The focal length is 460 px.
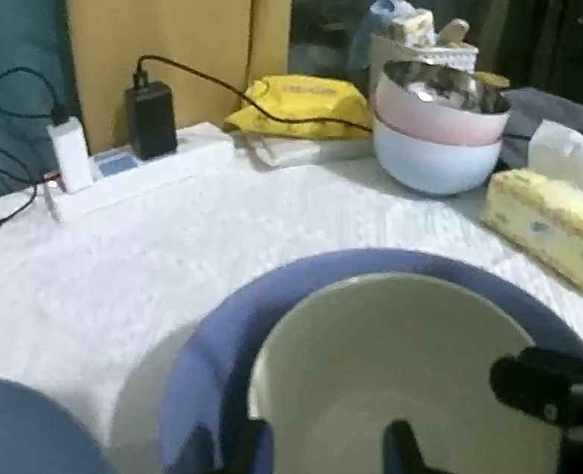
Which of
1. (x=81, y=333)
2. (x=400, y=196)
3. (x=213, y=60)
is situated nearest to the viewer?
(x=81, y=333)

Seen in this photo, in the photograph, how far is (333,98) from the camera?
45.4cm

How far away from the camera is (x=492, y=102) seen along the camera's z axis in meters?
0.378

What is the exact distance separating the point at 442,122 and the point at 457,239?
0.095 m

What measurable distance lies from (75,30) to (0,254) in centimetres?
21.3

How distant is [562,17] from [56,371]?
1.136 meters

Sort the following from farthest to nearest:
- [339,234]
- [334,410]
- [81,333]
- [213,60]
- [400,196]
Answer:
[213,60], [400,196], [339,234], [81,333], [334,410]

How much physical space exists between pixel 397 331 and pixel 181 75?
0.366m

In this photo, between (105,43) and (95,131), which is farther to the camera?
(95,131)

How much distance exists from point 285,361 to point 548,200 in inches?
10.06

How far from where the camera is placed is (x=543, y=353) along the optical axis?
147mm

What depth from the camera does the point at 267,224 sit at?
14.67 inches

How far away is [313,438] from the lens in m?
0.179

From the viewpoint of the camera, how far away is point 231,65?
469 mm

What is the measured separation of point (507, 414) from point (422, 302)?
0.059 metres

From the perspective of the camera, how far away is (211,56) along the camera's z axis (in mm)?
450

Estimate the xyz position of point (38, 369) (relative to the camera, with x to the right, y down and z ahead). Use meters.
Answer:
(-0.160, 0.075, 0.248)

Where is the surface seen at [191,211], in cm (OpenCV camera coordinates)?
(-8.6, -2.3, 39.1)

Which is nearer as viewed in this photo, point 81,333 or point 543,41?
point 81,333

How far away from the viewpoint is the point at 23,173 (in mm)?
418

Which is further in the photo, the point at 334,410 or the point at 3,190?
the point at 3,190

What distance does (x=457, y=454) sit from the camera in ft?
0.532

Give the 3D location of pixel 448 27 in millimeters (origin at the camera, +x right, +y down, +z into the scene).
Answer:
(179, -260, 491)
